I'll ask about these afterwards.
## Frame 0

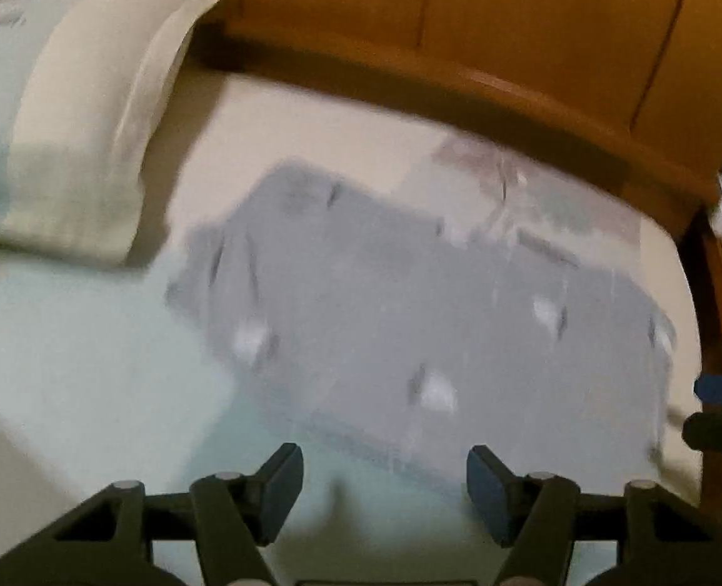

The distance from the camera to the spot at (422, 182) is 42.2 centimetres.
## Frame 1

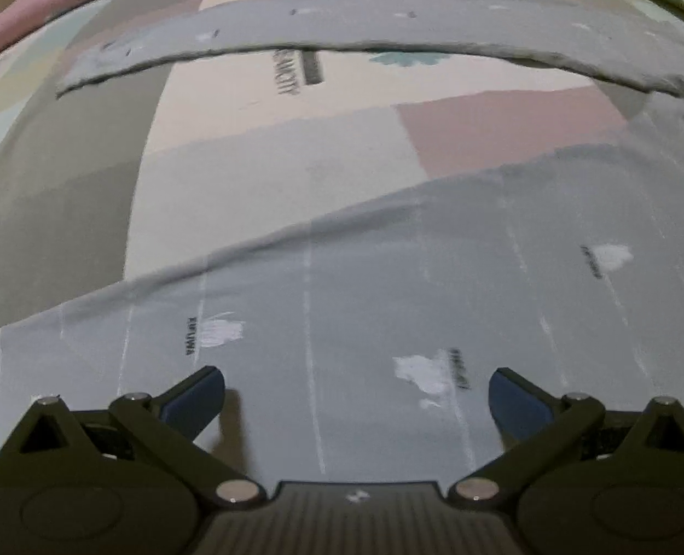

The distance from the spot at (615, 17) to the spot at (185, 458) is 56.5 centimetres.
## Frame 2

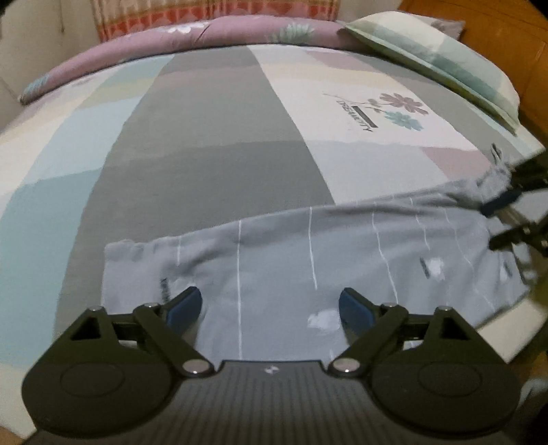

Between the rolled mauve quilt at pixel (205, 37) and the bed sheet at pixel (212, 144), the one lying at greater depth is the rolled mauve quilt.
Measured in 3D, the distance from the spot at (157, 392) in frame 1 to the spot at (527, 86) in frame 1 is 31.0 centimetres.
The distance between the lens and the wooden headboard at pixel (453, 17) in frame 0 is 45.8 centimetres.
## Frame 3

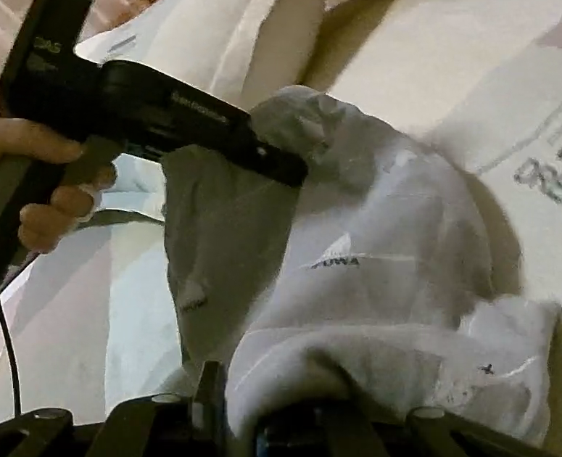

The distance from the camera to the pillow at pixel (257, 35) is 54.0 centimetres.
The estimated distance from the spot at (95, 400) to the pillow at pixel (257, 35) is 38.5 centimetres.
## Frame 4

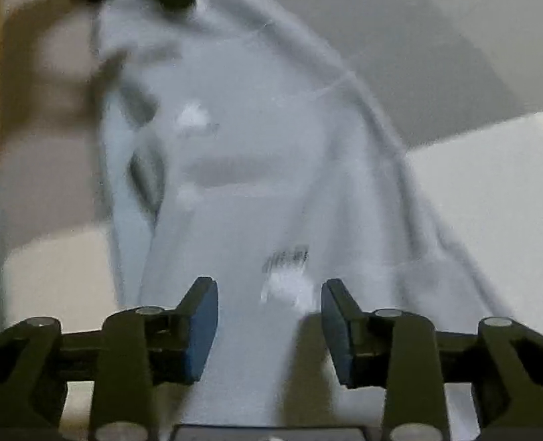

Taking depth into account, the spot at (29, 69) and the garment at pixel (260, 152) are 14.8 centimetres apart.
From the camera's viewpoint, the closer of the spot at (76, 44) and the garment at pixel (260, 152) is the garment at pixel (260, 152).
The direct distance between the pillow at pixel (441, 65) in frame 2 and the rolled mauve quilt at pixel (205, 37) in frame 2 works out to 78.6 centimetres.
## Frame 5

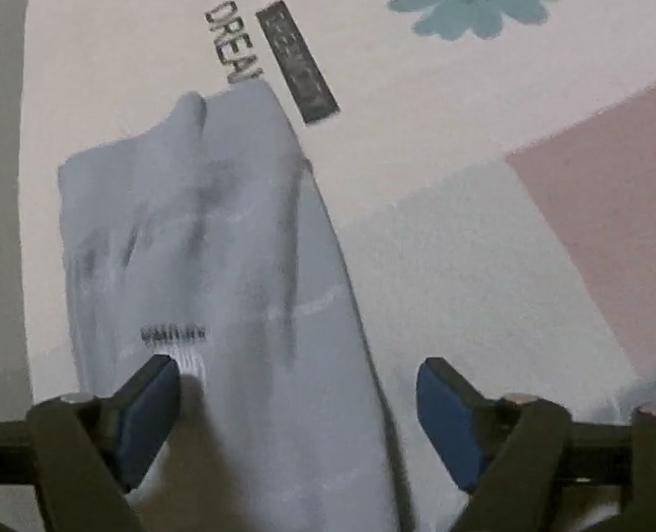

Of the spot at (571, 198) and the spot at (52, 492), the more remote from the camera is the spot at (571, 198).
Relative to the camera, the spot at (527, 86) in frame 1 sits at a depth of 26.0 centimetres.
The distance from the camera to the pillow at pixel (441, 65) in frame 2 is 55.9 centimetres.
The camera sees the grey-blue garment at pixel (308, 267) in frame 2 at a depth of 17.3 centimetres.
